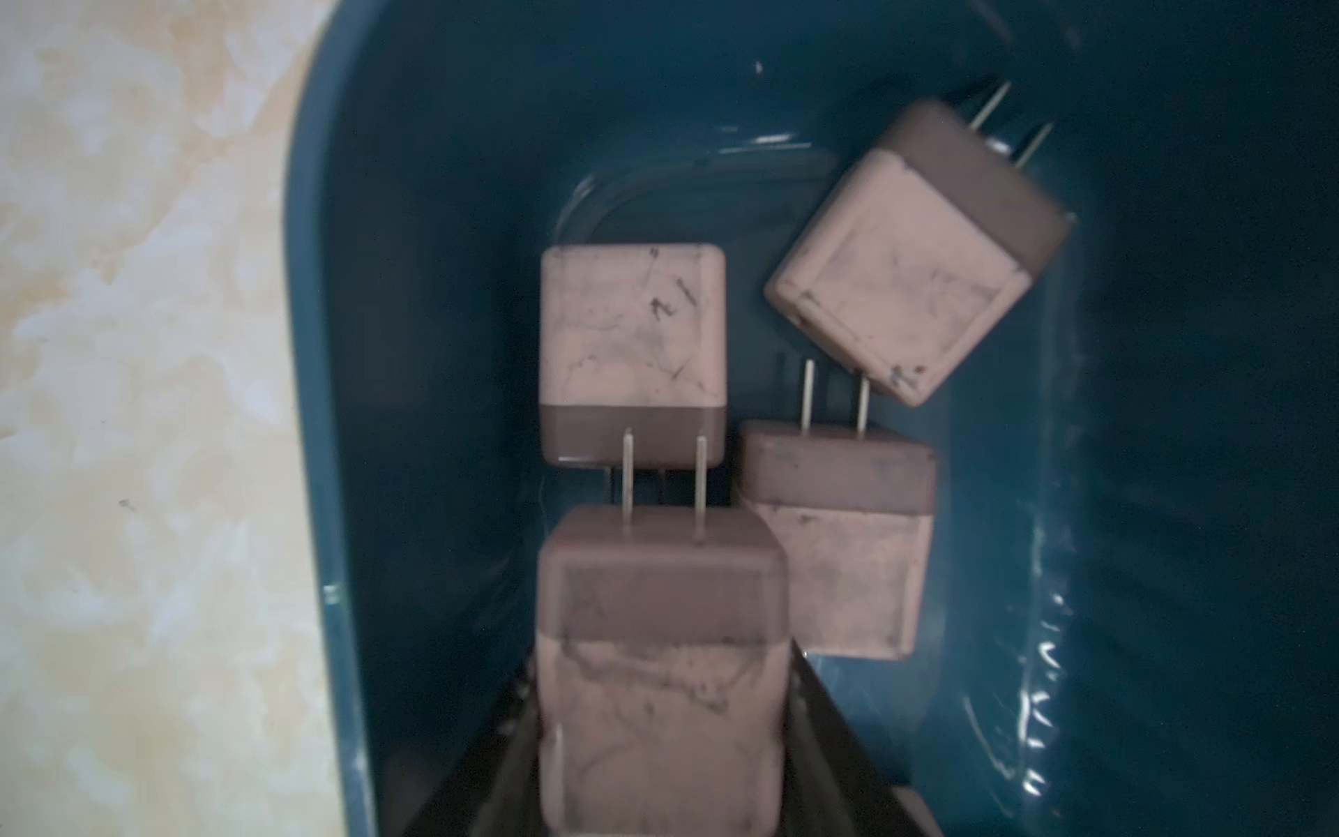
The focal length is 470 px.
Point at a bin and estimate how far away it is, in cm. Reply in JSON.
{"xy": [1113, 692], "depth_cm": 12.2}
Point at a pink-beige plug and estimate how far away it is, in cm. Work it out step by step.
Position in the image: (839, 486)
Endpoints: (736, 499), (934, 518)
Size in the image = √((934 − 736)² + (518 − 499)²) = 199 px
Actual size ≈ 4.1 cm
Distance from the camera = focal length × actual size / size in the image = 470 × 4.1 / 199 = 9.7 cm
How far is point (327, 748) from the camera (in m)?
0.15
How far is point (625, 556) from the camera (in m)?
0.07
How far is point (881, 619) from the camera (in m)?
0.10
